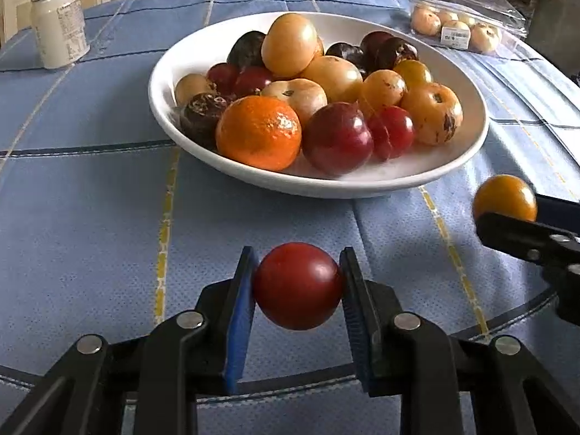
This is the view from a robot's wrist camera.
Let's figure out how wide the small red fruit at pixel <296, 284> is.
2.8 centimetres
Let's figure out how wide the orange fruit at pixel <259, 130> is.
4.3 centimetres
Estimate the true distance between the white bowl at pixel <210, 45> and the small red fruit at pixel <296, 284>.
24.9 centimetres
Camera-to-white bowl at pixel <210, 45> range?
28.3 centimetres
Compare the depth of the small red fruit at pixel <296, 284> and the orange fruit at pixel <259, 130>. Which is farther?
The orange fruit
